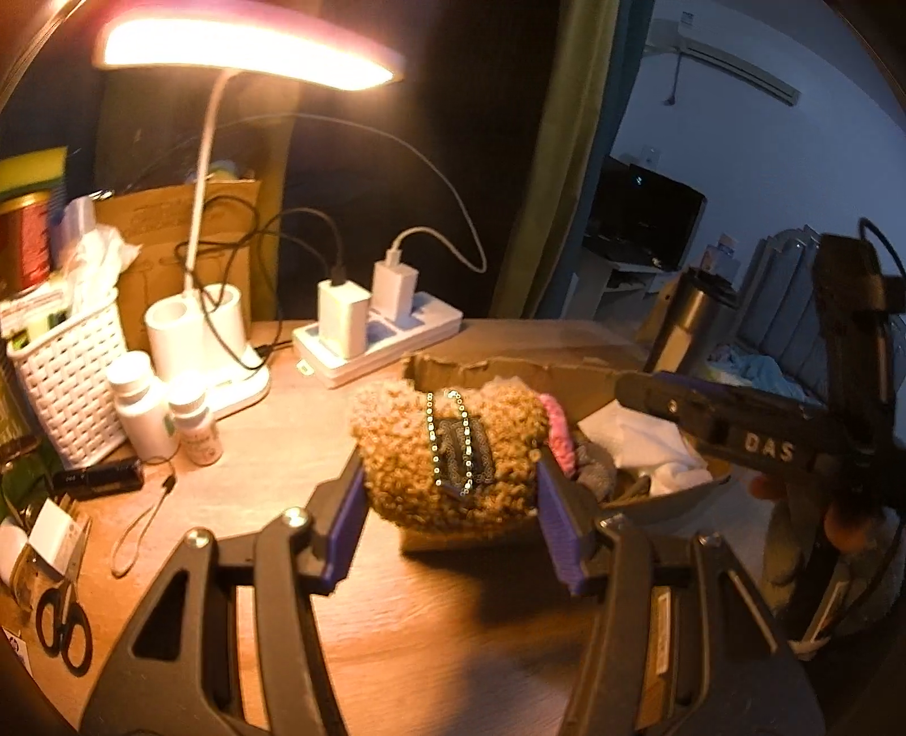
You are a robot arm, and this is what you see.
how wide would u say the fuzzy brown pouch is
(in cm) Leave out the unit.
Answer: 5.6
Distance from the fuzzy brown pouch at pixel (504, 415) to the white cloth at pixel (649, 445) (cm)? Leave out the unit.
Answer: 19.7
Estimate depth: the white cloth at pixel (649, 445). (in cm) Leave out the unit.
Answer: 24.3
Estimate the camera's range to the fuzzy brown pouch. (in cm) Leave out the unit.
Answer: 11.6
